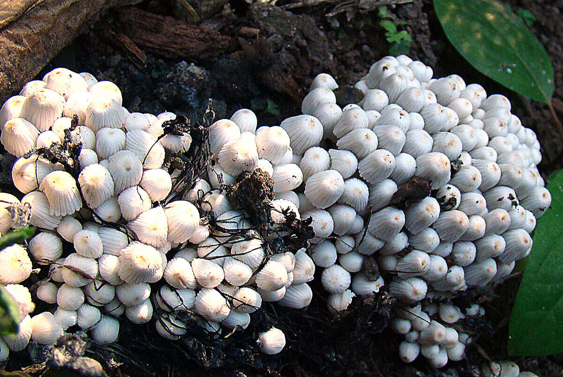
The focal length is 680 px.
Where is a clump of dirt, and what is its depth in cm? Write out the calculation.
Location: (254, 195)
Edge pixels: (244, 172), (265, 225)
Span in pixels = sqrt((265 - 244)^2 + (225 - 172)^2) = 57 px
Physical span ≈ 1.4 cm
Depth = focal length * physical span / span in pixels = 680 * 1.4 / 57 = 16.7 cm
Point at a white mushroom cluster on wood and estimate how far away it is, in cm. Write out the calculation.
Location: (444, 176)
Edge pixels: (374, 64), (461, 356)
Span in pixels = sqrt((461 - 374)^2 + (356 - 64)^2) = 305 px
Physical span ≈ 8.5 cm
Depth = focal length * physical span / span in pixels = 680 * 8.5 / 305 = 19.0 cm
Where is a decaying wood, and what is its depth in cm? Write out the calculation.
Location: (170, 34)
Edge pixels: (116, 20), (225, 50)
Span in pixels = sqrt((225 - 116)^2 + (50 - 20)^2) = 113 px
Physical span ≈ 3.3 cm
Depth = focal length * physical span / span in pixels = 680 * 3.3 / 113 = 19.9 cm
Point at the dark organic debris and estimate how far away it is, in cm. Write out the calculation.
Location: (62, 151)
Edge pixels: (26, 158), (80, 142)
Span in pixels = sqrt((80 - 26)^2 + (158 - 142)^2) = 56 px
Physical span ≈ 1.3 cm
Depth = focal length * physical span / span in pixels = 680 * 1.3 / 56 = 15.8 cm
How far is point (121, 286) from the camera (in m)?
0.161
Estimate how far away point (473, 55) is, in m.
0.231
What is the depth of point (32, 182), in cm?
15.9
